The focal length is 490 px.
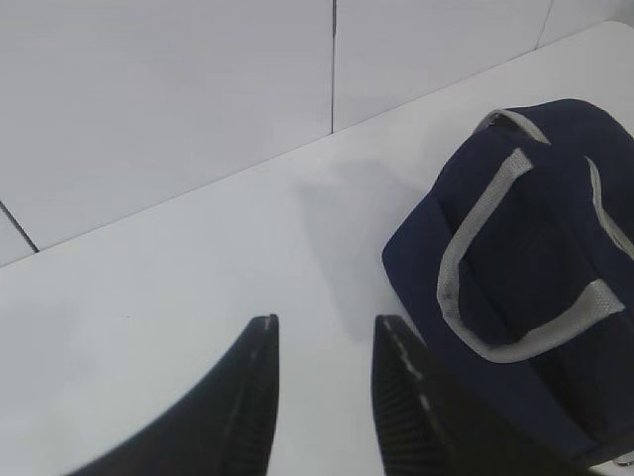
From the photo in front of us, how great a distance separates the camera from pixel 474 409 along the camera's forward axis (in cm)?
7.8

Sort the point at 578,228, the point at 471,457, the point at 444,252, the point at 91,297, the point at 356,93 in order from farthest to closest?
the point at 356,93 > the point at 91,297 > the point at 444,252 > the point at 578,228 > the point at 471,457

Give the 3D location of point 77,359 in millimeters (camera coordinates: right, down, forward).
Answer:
(-229, 131, 468)

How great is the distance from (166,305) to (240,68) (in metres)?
0.263

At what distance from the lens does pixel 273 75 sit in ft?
1.837

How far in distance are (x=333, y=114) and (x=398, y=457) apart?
604 mm

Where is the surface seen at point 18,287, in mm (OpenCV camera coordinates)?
(-317, 69, 520)

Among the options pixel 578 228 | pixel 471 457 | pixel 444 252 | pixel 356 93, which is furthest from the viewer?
pixel 356 93

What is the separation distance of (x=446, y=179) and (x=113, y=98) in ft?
1.046

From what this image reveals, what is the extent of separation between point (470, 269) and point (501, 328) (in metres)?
0.048

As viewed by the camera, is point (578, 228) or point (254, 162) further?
point (254, 162)

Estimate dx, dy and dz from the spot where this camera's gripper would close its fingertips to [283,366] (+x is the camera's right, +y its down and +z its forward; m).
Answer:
(-0.035, 0.103, 0.349)

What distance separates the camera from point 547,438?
0.335 m

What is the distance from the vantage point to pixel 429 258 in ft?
1.361

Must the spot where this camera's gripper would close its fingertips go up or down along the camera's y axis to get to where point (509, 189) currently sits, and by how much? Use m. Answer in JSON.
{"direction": "up", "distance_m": 0.057}

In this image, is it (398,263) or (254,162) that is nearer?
(398,263)

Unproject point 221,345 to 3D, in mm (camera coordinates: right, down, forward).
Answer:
(-95, 121, 479)

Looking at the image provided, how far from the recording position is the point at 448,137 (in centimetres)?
69.5

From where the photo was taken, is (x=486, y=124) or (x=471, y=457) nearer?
(x=471, y=457)

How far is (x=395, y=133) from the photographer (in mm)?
699

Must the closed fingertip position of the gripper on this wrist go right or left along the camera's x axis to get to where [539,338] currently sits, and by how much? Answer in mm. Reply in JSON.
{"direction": "right", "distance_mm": 134}

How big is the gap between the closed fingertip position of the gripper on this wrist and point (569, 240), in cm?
22.7

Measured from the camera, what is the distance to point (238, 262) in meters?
0.546

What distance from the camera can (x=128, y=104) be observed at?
481 mm

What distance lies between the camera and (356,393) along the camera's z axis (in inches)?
17.77

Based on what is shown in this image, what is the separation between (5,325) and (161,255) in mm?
163

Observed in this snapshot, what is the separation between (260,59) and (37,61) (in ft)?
0.709
